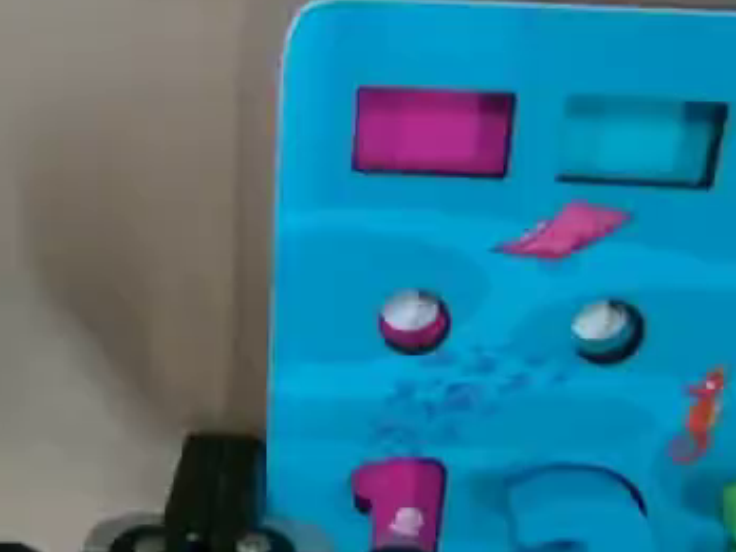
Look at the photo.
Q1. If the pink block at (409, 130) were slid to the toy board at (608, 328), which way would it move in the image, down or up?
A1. down

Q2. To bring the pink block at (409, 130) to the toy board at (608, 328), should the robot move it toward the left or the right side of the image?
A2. right

